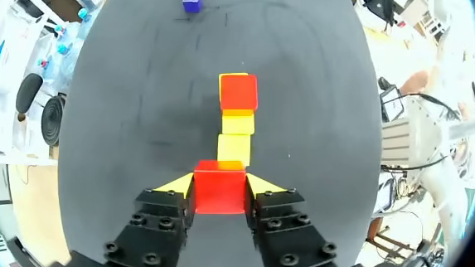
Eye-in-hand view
When the yellow cube at (234, 147) is the comparison point, does the purple cube at (191, 2) sit farther from the camera or closer to it?
Answer: Farther.
The direction from the yellow cube at (234, 147) to the purple cube at (191, 2) in the image: down or up?
Answer: Up.
Is the gripper opening of 0.48 inches too narrow to fit around the red cube at (238, 89)?
Answer: Yes.
Does the red cube at (238, 89) need to move down or up in the image so that it reaches the yellow cube at (234, 147)?
Answer: Down.
